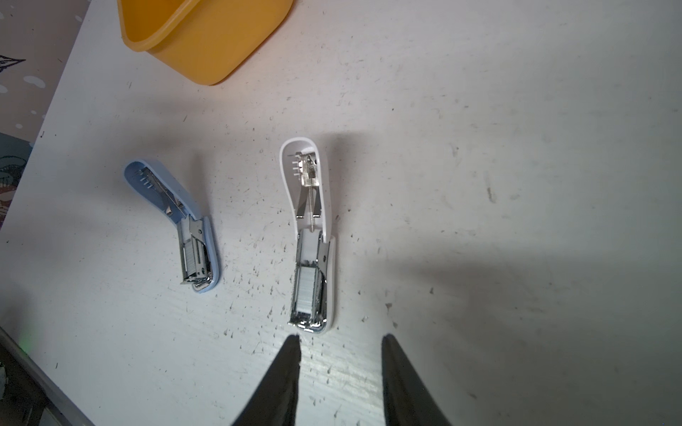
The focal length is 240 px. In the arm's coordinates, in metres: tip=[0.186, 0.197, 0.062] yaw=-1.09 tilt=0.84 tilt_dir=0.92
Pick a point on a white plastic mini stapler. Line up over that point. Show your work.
White plastic mini stapler: at (313, 236)
Going straight down, the gripper lands at: (375, 324)
Offset right in the image ≈ -0.032 m
Offset up in the image ≈ 0.048 m
Image right, in the arm's axes = (cos(yaw), sin(yaw)) = (cos(-1.09), sin(-1.09)) = (0.462, -0.887)
Image up, in the arm's axes = (-sin(yaw), cos(yaw)) = (0.887, 0.462)
Move = offset right × image right + offset up × image up = -0.032 × (0.462, -0.887) + 0.048 × (0.887, 0.462) = (0.028, 0.051) m
Target = tip + move = (0.186, 0.197) + (0.028, 0.051) = (0.214, 0.248) m
Distance to move = √(0.028² + 0.051²) = 0.058 m
Lined up to begin with (within 0.02 m)? 0.058 ≥ 0.02, so no
